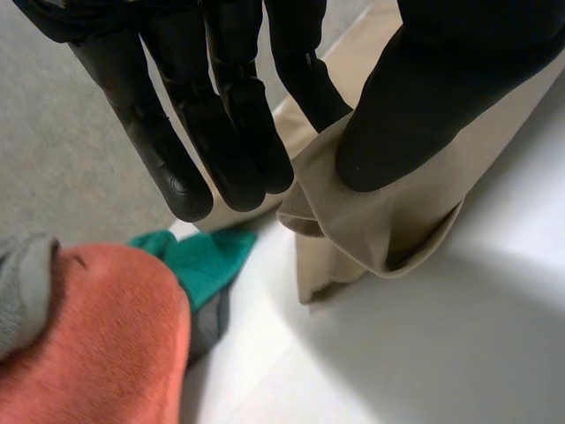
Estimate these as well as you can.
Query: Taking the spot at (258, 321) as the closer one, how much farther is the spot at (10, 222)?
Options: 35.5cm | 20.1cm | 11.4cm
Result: 35.5cm
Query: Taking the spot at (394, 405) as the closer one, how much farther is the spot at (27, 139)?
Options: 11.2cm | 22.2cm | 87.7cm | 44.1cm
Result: 44.1cm
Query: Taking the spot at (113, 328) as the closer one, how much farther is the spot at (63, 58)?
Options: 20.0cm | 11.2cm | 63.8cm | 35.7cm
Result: 35.7cm
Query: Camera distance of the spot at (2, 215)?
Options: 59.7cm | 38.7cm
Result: 59.7cm
